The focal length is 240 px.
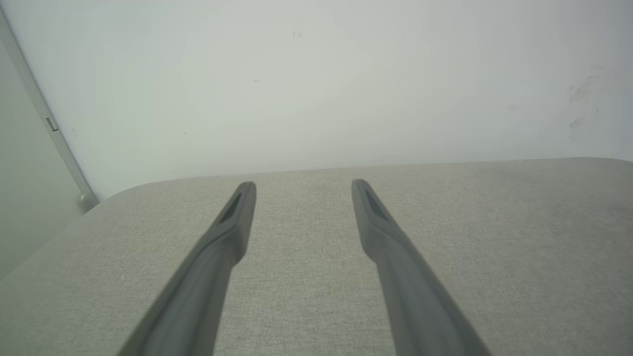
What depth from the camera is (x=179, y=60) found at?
1.798 feet

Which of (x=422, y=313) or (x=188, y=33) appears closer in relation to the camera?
(x=422, y=313)

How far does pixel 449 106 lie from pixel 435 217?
406 millimetres

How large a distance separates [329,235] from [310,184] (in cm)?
14.1

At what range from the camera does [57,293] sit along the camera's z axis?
0.809ft

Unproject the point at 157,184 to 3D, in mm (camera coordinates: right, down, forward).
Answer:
(-336, 30, 500)

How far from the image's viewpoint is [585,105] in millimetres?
606

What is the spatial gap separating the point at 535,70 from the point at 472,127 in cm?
19.2

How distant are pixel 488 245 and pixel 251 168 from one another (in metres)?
0.562

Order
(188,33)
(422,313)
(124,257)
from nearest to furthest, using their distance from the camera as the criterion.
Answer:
(422,313)
(124,257)
(188,33)

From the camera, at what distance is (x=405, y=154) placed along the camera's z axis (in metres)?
0.663

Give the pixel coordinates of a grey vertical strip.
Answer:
[46,124]

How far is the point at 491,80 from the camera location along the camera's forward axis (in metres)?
0.577

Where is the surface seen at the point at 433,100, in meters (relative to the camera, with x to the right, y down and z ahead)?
(0.289, -0.175, 0.596)

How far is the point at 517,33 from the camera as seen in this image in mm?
529

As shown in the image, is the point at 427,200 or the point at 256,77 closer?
the point at 427,200

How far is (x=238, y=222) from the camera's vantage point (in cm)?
8.2

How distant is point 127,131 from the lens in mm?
625
